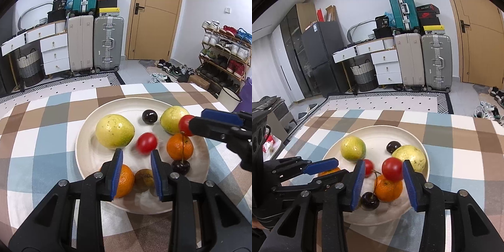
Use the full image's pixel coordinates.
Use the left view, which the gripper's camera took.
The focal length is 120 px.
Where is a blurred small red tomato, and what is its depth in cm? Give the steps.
Position in the image: (146, 143)
Endpoints: (137, 151), (154, 135)
Size in the image = √((154 - 137)² + (151 - 135)²) = 23 px
True size ≈ 3.2 cm
Distance = focal length · true size / size in the image = 120 · 3.2 / 23 = 16.7 cm
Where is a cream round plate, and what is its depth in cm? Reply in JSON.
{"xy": [120, 103], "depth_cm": 21.9}
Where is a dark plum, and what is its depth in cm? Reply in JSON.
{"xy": [149, 116], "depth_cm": 20.4}
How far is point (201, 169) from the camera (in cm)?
14.4
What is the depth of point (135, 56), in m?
1.879
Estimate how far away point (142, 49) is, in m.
1.815
